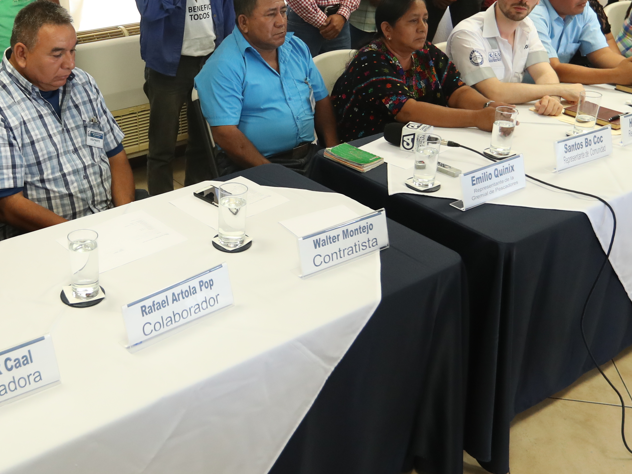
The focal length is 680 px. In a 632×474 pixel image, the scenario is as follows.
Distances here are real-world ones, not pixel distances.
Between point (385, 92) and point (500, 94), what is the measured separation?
0.52 meters

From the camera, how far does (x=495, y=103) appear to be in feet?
8.64

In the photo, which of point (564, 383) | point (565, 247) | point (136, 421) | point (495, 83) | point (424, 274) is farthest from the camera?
point (495, 83)

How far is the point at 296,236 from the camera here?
1682 mm

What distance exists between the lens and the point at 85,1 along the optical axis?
3.44 m

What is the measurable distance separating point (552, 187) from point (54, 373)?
57.3 inches

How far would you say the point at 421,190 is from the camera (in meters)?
1.95

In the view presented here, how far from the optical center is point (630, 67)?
2961 mm

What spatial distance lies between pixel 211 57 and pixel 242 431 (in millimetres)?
1476

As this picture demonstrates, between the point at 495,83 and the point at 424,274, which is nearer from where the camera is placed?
the point at 424,274

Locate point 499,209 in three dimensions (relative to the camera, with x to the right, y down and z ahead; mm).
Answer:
(456, -78, 1905)

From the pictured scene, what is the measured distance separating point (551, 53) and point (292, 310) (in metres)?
2.25

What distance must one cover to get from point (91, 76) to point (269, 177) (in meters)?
1.14

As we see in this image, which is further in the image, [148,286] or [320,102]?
[320,102]

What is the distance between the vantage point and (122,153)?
7.15 ft

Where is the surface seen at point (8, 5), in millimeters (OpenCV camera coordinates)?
(-1253, -948, 2560)

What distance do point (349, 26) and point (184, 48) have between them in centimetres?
120

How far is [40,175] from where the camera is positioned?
1.91 meters

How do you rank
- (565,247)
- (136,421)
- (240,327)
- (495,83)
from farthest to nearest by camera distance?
(495,83)
(565,247)
(240,327)
(136,421)

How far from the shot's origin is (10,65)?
1.84 m

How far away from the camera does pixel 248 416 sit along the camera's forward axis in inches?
52.8

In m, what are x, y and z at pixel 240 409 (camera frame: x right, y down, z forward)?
(-0.15, 0.32, 1.32)

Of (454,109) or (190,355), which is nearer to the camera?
(190,355)
